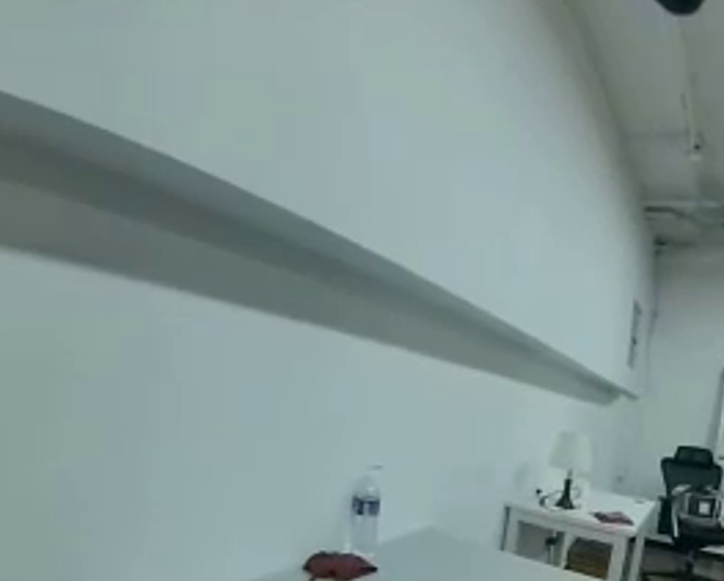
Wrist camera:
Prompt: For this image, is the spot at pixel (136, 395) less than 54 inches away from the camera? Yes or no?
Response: Yes.

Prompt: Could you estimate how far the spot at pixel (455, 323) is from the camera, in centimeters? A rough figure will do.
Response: ~126 centimeters.

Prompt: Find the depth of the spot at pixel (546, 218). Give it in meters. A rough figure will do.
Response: ~1.41 meters.

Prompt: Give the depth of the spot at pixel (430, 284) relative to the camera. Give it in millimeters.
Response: ~954 millimeters.

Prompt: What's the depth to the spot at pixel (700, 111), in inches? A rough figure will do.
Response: ~82 inches.

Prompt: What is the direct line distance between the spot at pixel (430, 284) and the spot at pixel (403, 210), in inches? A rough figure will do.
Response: ~7 inches.

